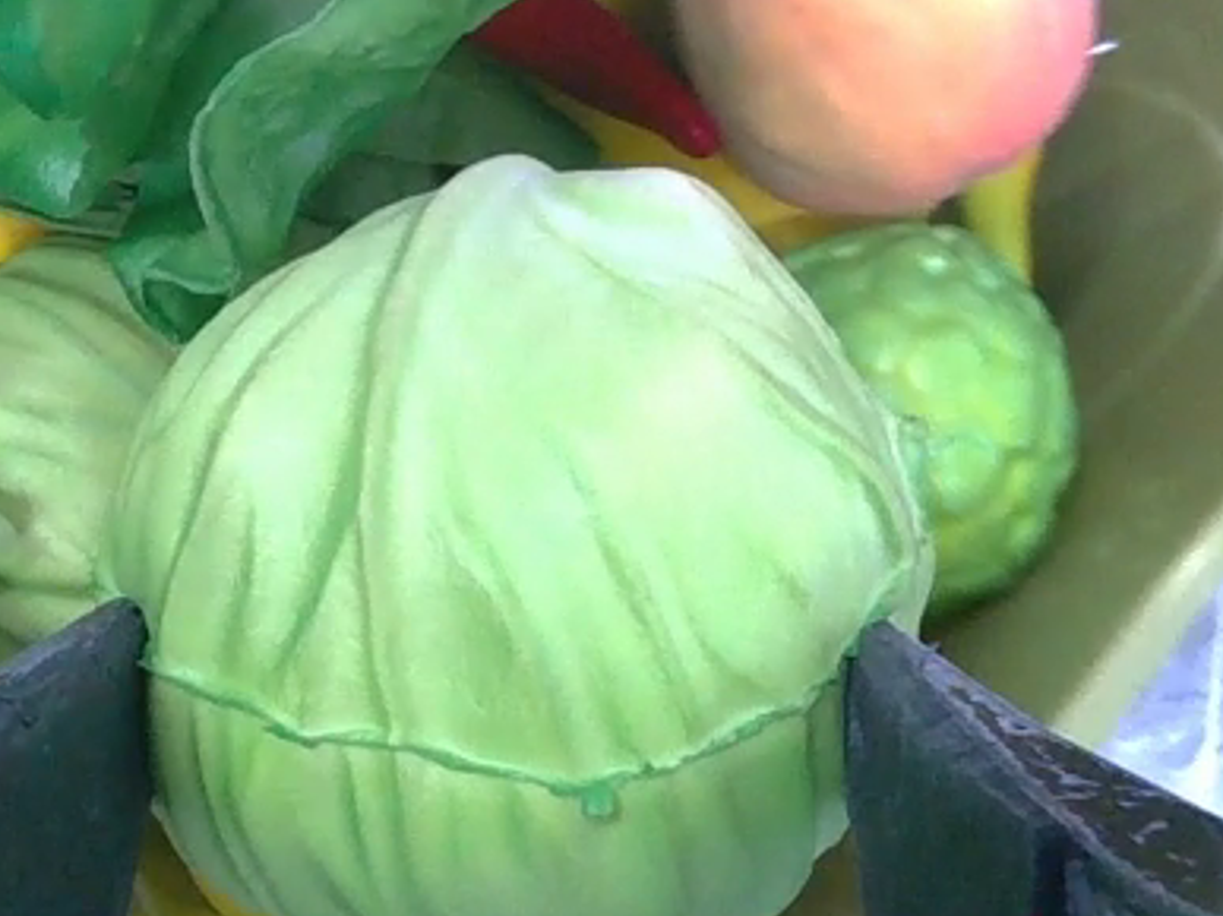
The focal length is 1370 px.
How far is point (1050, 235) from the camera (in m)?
0.302
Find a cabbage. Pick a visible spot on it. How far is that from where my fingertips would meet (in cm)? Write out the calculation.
Where the fingertips would meet: at (503, 633), depth ≈ 14.9 cm
Cabbage: at (519, 541), depth ≈ 12.4 cm
Ahead = object depth - fingertip depth = 12.4 - 14.9 = -2.5 cm
Right of the fingertips ≈ 0.2 cm
Down from the fingertips ≈ -1.1 cm
Total distance = √(ahead² + right² + down²) = √((-2.5)² + 0.2² + (-1.1)²) = 2.7 cm
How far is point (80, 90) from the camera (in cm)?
16.9
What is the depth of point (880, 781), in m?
0.116
